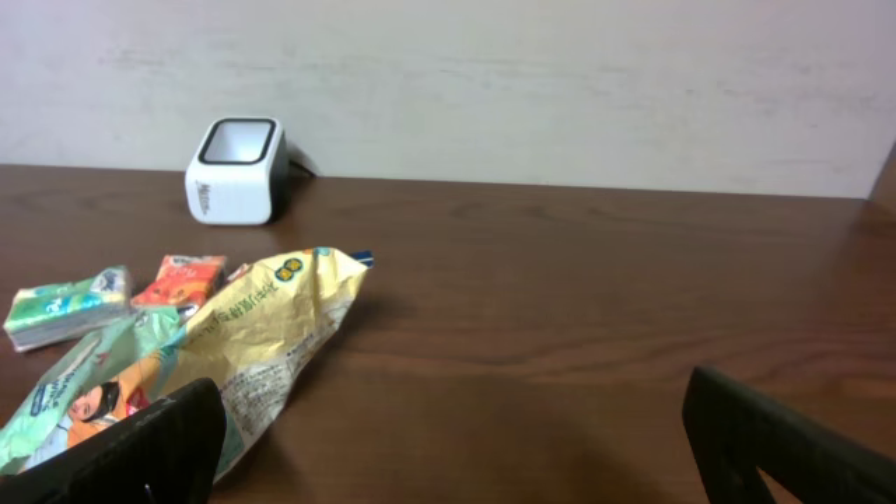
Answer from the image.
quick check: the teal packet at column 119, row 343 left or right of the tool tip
Hmm, left.
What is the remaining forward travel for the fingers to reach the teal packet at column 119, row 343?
Still 15.7 centimetres.
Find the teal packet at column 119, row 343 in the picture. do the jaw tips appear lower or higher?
The jaw tips are lower in the picture.
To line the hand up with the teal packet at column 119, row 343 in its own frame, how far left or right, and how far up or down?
The gripper should go 20.2 centimetres to the left and 9.8 centimetres down.
